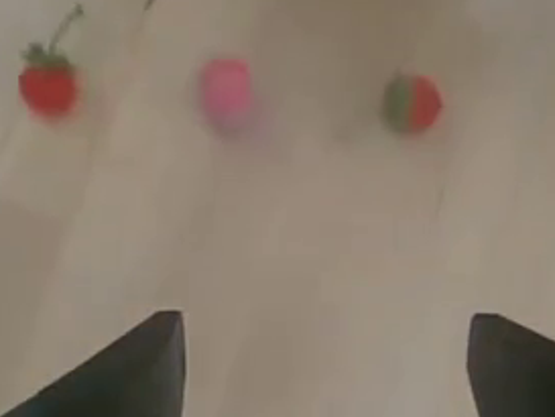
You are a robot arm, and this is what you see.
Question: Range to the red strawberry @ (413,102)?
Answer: 31.5 centimetres from the camera.

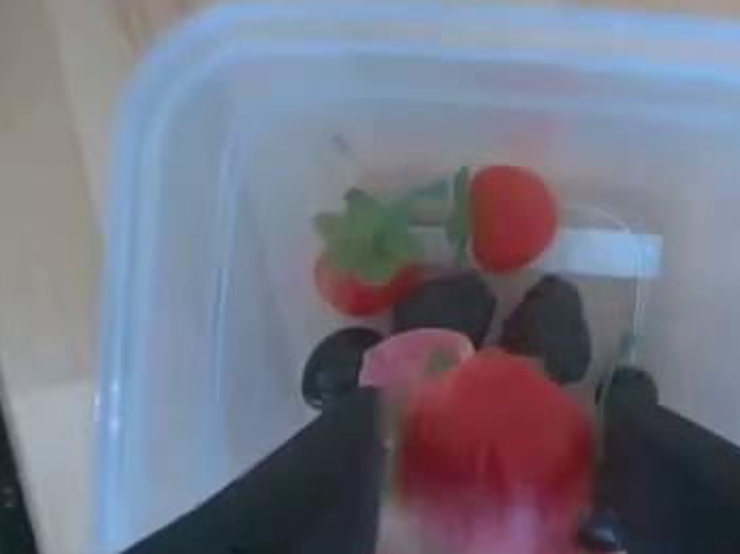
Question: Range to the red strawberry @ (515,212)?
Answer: 16.2 centimetres from the camera.

